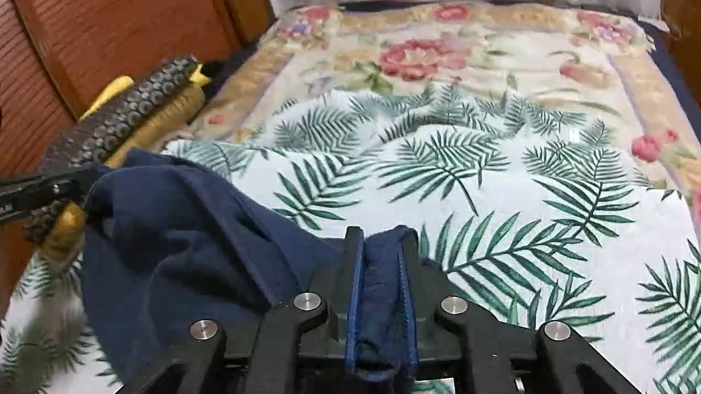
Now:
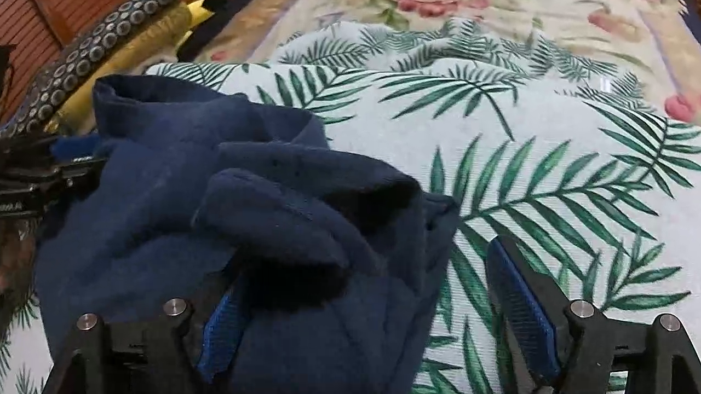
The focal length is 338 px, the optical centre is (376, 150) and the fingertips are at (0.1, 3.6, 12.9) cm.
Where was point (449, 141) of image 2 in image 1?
[431, 219]
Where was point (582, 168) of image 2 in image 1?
[528, 232]
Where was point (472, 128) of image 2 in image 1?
[447, 208]
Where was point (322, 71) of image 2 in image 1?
[330, 161]
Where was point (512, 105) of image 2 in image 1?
[477, 188]
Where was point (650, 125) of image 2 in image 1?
[585, 192]
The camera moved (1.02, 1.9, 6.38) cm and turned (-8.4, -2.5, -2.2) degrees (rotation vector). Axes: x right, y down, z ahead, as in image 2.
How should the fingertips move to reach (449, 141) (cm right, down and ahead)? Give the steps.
Match in image 1: (431, 219)
Lens distortion: too large to triangulate
Estimated depth ≈ 15.8 cm
Right of the camera = (x − centre x) × depth / focal length = (449 − 376) × 15.8 / 338 = 3.4 cm
Down from the camera = (y − centre y) × depth / focal length = (141 − 150) × 15.8 / 338 = -0.4 cm
Offset = (right, down, depth) − fingertips = (3.4, -0.4, 15.8) − (0.1, 3.6, 12.9) = (3.3, -4.0, 2.9) cm
Would the fingertips close on that exact spot? no
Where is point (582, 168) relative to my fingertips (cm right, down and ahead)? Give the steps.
Match in image 1: (528, 232)
Lens distortion: too large to triangulate
Estimated depth ≈ 13.2 cm
Right of the camera ≈ 9.3 cm
Down from the camera ≈ 0.8 cm
Offset = (right, down, depth) − fingertips = (9.3, 0.8, 13.2) − (0.1, 3.6, 12.9) = (9.2, -2.8, 0.3) cm
Would the fingertips close on that exact spot? no
